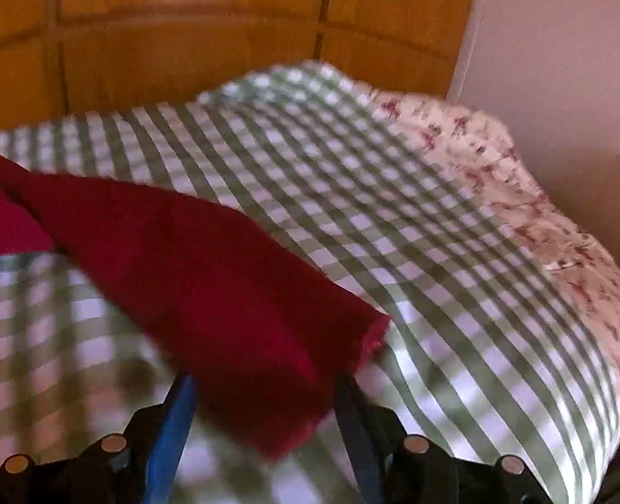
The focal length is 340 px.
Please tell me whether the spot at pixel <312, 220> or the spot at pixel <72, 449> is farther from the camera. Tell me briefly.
The spot at pixel <312, 220> is further.
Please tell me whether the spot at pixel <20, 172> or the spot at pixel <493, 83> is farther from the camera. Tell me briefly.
The spot at pixel <493, 83> is further.
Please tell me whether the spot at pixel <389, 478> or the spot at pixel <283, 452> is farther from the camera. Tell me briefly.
The spot at pixel <283, 452> is further.
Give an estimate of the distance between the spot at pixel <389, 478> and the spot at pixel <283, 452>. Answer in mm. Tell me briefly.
~95mm
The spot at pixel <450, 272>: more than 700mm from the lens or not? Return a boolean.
False
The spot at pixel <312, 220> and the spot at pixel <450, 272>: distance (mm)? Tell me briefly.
Roughly 133mm in a straight line.
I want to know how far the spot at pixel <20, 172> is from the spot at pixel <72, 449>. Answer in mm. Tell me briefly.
Close to 284mm.
